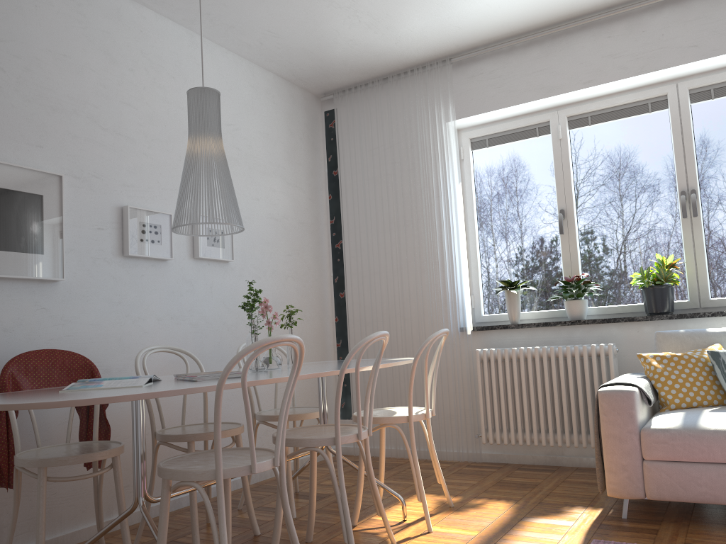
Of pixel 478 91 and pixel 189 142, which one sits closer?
pixel 189 142

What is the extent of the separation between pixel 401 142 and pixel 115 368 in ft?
8.54

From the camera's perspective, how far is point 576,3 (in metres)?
3.93

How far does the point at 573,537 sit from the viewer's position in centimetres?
267

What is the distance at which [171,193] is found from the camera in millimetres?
3729

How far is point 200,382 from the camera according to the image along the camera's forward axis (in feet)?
7.08

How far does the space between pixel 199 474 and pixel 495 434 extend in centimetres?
264

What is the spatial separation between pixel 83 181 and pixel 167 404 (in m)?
1.30

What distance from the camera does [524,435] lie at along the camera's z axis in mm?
4040

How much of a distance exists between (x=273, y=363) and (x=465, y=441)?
1948 millimetres

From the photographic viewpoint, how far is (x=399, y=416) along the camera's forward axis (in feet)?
9.81

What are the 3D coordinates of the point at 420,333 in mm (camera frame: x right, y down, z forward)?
(414, 365, 4565)

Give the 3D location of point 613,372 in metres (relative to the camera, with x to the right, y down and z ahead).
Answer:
(1.49, 0.53, 3.74)

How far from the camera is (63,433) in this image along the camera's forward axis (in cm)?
300

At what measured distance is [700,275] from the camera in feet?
12.9

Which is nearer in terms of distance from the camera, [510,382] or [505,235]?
[510,382]

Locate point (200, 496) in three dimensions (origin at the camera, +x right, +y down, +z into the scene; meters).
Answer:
(-0.95, 1.25, 3.68)

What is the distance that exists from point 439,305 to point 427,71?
1.72 metres

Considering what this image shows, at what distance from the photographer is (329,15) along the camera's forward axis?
3.90 m

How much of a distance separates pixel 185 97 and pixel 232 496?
246 cm

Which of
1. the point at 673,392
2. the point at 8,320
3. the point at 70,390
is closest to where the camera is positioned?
the point at 70,390

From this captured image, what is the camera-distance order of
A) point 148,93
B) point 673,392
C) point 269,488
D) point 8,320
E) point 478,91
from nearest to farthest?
point 8,320, point 673,392, point 148,93, point 269,488, point 478,91
